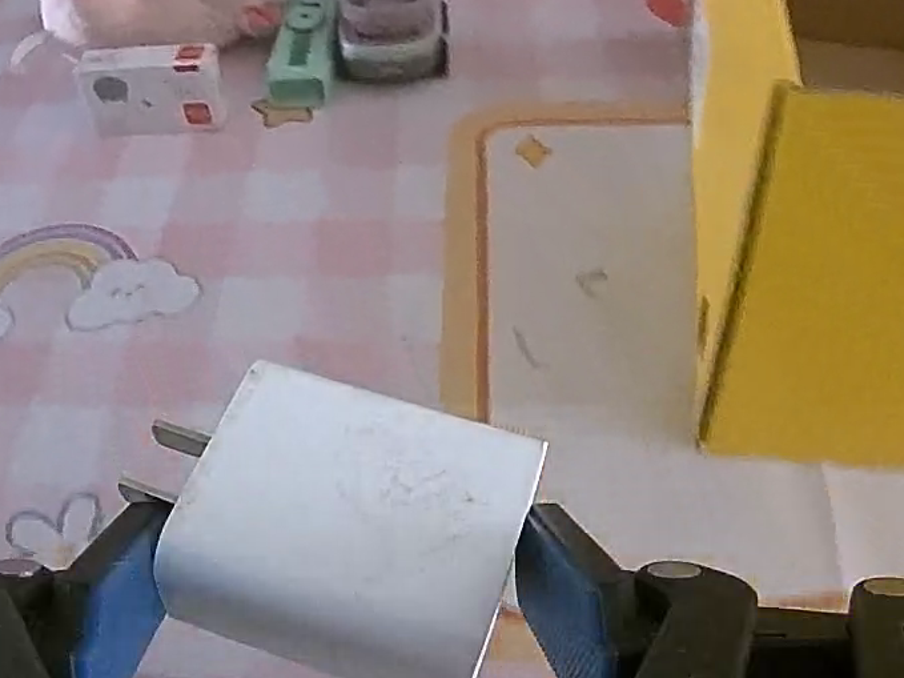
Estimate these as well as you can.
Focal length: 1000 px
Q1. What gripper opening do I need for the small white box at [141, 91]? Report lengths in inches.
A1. I'd put it at 1.4 in.

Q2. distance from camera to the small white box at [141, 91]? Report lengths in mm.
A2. 372 mm, roughly.

